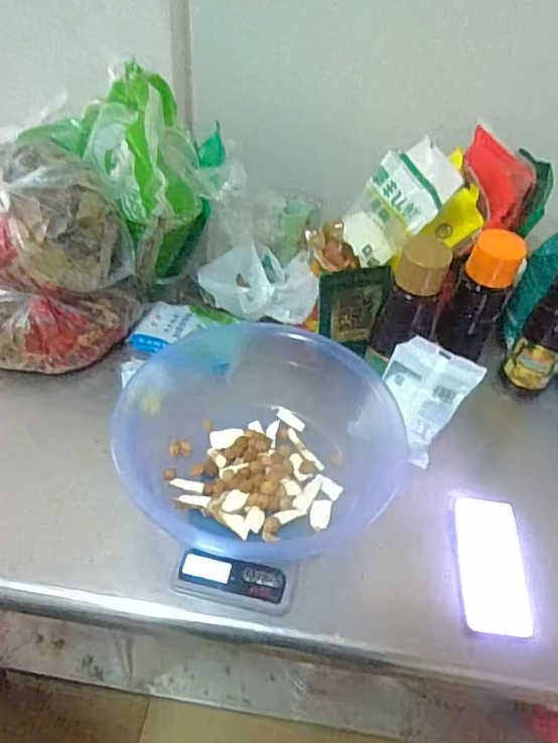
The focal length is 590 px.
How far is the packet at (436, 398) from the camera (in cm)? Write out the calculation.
Opposite edges: (476, 363), (411, 463)
Actual size across the view ≈ 15.3 cm
Apparent size = sqrt((476 - 411)^2 + (463 - 363)^2) = 119 px
Distance = focal length * actual size / apparent size = 590 * 15.3 / 119 = 75.9 cm
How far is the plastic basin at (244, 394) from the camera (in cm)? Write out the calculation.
Opposite edges: (109, 438), (407, 439)
Actual size across the view ≈ 36.4 cm
Apparent size = sqrt((407 - 109)^2 + (439 - 438)^2) = 298 px
Distance = focal length * actual size / apparent size = 590 * 36.4 / 298 = 72.1 cm
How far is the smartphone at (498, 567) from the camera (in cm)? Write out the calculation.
Opposite edges: (482, 499), (503, 636)
Actual size across the view ≈ 16.7 cm
Apparent size = sqrt((503 - 482)^2 + (636 - 499)^2) = 139 px
Distance = focal length * actual size / apparent size = 590 * 16.7 / 139 = 70.9 cm
